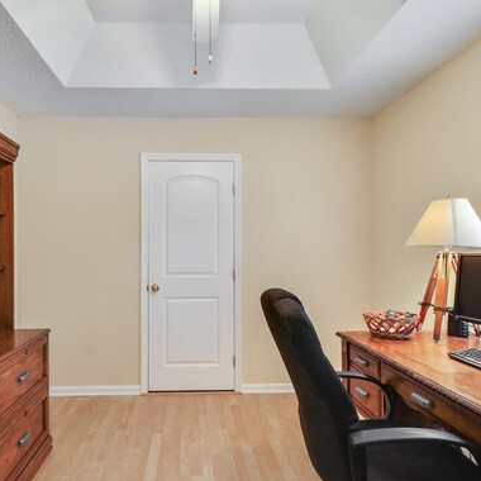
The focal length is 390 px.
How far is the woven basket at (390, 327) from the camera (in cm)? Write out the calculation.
Edges: (364, 321), (418, 321)
Real span: about 28.1 cm
Span in the image = 418 - 364 = 54 px
Depth = focal length * real span / span in the image = 390 * 28.1 / 54 = 202.9 cm
